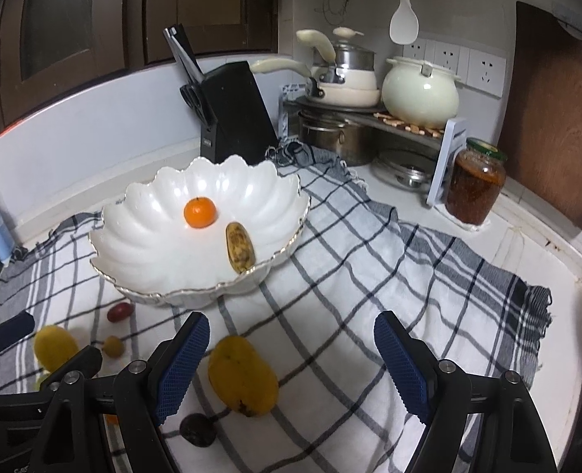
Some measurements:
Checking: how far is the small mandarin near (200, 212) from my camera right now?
Roughly 0.337 metres.

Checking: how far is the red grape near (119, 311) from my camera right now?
Roughly 0.229 metres.

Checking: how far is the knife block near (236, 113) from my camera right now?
Roughly 0.446 metres.

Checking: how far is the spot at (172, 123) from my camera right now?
Roughly 0.484 metres.

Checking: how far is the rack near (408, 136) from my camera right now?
Roughly 0.381 metres.

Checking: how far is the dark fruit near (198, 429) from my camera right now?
Roughly 0.142 metres.

